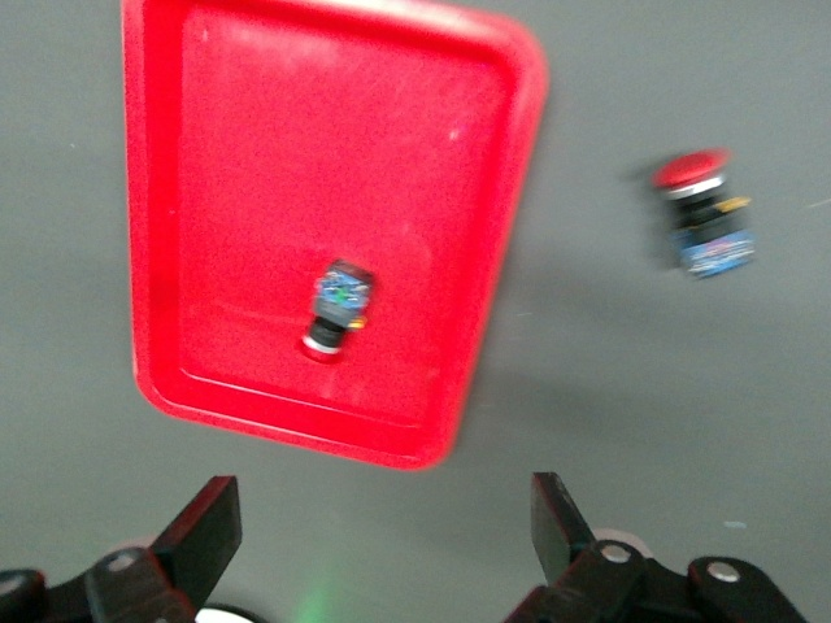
Operator: In the camera image, which side of the red-capped button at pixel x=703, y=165 is the gripper on: left or right?
Robot: left
Operator: Is the red tray at pixel x=304, y=133 to the left of the fingers?
Robot: yep
Operator: Considering only vertical motion in the image, which direction moves the gripper away from the red tray at pixel x=304, y=133?
Robot: down
